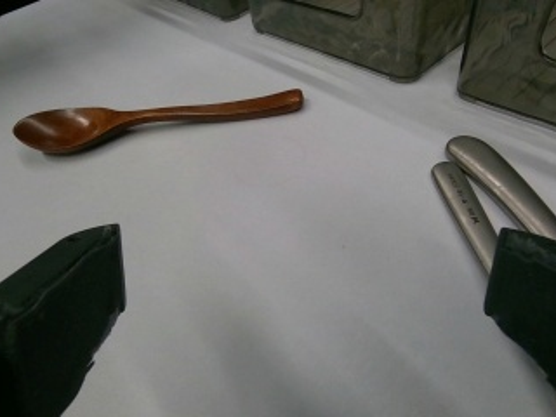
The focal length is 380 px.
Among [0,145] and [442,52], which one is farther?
[0,145]

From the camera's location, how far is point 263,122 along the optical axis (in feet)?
0.727

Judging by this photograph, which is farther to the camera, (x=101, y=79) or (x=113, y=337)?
(x=101, y=79)

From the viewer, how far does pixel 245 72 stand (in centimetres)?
26.3

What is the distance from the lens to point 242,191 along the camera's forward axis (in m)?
0.188

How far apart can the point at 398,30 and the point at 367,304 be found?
14.9 centimetres

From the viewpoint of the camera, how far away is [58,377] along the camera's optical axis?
0.063 meters

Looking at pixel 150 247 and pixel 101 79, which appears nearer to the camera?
pixel 150 247

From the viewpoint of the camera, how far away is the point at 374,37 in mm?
217

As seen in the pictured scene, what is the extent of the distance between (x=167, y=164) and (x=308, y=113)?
0.086 meters

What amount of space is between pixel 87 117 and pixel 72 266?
0.197 meters

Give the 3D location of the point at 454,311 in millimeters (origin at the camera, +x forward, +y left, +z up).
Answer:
(133, -61, -36)

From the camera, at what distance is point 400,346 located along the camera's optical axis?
0.128m

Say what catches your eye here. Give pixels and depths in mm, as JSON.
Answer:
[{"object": "spoon", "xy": [150, 119], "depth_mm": 229}]

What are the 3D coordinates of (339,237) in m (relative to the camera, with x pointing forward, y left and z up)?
(0.161, -0.026, -0.012)

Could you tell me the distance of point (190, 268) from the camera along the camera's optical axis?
0.163 m

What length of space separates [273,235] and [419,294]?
6.4 cm

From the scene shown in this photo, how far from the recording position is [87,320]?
0.236ft
